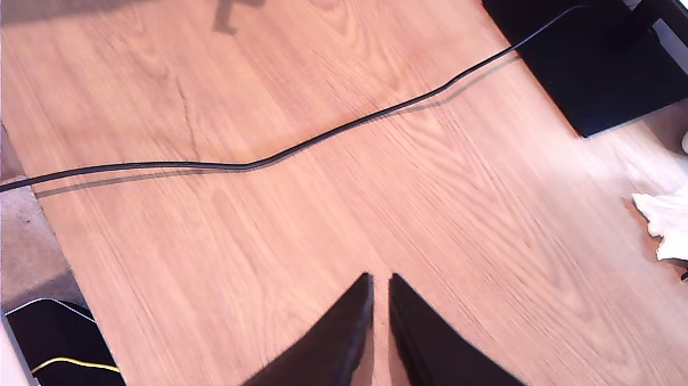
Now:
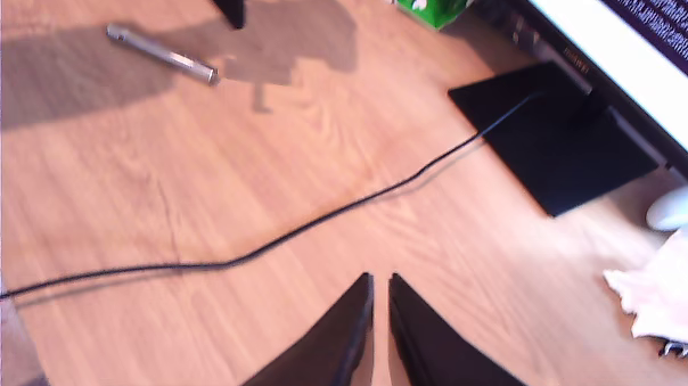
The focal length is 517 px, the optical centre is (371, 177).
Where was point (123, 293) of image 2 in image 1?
[143, 187]
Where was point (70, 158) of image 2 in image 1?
[85, 49]
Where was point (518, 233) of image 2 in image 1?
[547, 152]
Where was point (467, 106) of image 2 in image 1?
[501, 17]
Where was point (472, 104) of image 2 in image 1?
[506, 15]
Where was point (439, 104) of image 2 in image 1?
[472, 13]
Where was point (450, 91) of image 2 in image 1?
[484, 0]
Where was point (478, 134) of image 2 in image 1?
[512, 47]
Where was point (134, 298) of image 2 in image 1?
[155, 194]
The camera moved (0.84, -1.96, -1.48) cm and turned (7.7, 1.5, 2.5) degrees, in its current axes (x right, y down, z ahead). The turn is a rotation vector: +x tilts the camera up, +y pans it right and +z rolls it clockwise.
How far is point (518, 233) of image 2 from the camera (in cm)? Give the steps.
In image 1: (547, 152)
Lens distortion: small
Without the rotation = (547, 152) rotated by (-7.7, -1.5, -2.5) degrees = (533, 214)
Shift in y = 214 - 233 = -19 px
Pixels from centre = 214 - 177 = 37 px
Depth = (focal length × move down - pixels from centre × move ahead) / shift = (517 × (-1.96) - 37 × (-1.48)) / (-19) = (-1013.32 - (-54.76)) / (-19) = -958.56 / (-19) = 50.5 cm
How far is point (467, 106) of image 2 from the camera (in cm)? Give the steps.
In image 1: (501, 17)
Lens distortion: small
Without the rotation = (501, 17) rotated by (-7.7, -1.5, -2.5) degrees = (477, 86)
Shift in y = 86 - 106 = -20 px
Pixels from centre = 86 - 177 = -91 px
Depth = (focal length × move down - pixels from centre × move ahead) / shift = (517 × (-1.96) - (-91) × (-1.48)) / (-20) = (-1013.32 - 134.68) / (-20) = -1148 / (-20) = 57.4 cm
